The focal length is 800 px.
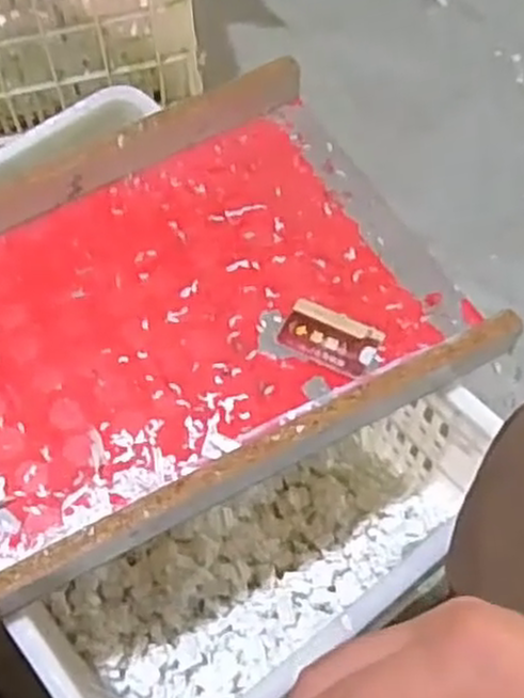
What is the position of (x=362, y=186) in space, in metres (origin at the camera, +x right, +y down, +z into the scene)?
(0.097, -0.160, 0.828)

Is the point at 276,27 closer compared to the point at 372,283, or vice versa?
the point at 372,283

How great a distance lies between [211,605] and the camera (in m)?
0.808

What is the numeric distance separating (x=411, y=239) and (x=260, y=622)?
0.402m

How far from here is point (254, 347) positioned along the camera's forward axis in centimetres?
72.8

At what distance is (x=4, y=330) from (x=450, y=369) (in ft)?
1.321

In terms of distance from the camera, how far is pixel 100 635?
2.536 ft

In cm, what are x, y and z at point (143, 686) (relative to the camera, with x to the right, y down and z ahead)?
(-11.6, 33.3, 76.1)

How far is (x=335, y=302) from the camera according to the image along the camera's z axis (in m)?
0.752

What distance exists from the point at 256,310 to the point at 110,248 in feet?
0.523

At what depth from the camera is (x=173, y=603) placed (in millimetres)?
790

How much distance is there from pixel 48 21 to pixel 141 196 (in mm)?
464

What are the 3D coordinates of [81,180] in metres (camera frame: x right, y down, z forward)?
(-0.181, -0.167, 0.803)

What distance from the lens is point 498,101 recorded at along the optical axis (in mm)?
1327

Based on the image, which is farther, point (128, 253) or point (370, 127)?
point (370, 127)

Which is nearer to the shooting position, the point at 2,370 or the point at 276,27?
the point at 2,370

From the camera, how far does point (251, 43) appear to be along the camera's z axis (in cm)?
138.6

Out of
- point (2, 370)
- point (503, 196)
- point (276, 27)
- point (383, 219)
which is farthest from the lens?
point (276, 27)

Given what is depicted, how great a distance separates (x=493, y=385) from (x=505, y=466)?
1.770 ft

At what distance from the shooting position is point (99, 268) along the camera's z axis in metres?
0.771

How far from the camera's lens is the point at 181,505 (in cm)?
61.7

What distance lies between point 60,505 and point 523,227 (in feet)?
2.694

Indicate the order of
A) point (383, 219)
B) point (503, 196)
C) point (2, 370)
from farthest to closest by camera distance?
point (503, 196) > point (383, 219) > point (2, 370)
